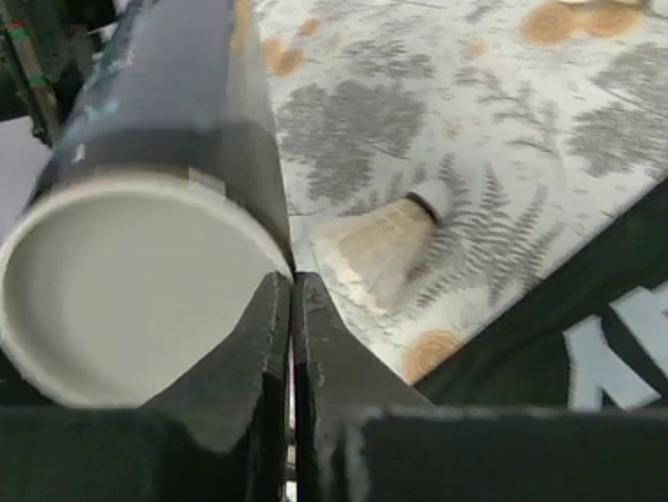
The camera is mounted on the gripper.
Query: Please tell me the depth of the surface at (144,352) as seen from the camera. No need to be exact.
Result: I'd say 16 centimetres.
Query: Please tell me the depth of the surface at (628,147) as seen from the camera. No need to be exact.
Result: I'd say 38 centimetres.
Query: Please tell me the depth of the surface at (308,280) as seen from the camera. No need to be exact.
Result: I'd say 14 centimetres.
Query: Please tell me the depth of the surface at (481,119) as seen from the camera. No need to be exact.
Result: I'd say 45 centimetres.
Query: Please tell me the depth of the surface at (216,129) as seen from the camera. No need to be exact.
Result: I'd say 16 centimetres.
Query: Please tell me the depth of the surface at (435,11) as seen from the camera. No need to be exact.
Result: I'd say 52 centimetres.
